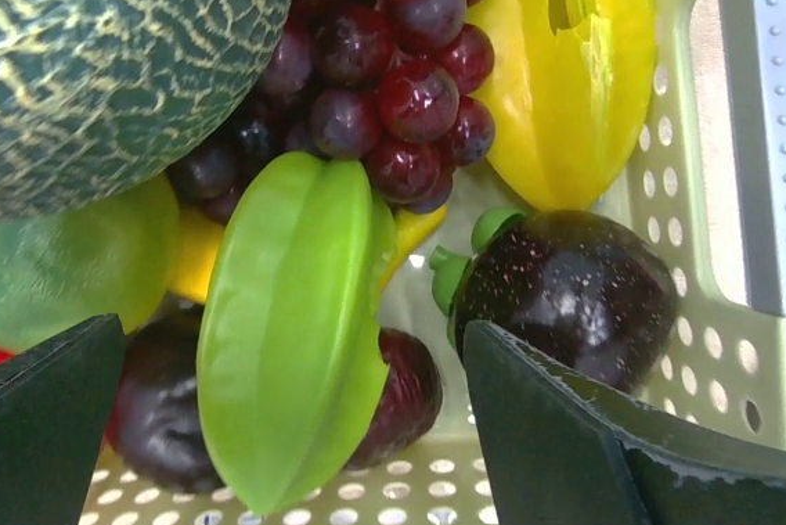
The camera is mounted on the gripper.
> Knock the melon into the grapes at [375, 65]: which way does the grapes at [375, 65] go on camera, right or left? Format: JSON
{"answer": "right"}
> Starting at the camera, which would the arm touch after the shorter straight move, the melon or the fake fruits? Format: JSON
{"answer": "the melon"}
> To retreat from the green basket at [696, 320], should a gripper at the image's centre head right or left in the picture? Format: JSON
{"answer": "left"}
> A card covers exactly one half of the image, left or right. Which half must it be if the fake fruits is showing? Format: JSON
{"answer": "left"}
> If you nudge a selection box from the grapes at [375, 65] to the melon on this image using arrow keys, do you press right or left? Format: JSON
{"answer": "left"}
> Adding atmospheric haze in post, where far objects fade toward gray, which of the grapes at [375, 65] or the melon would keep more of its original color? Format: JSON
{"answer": "the melon"}
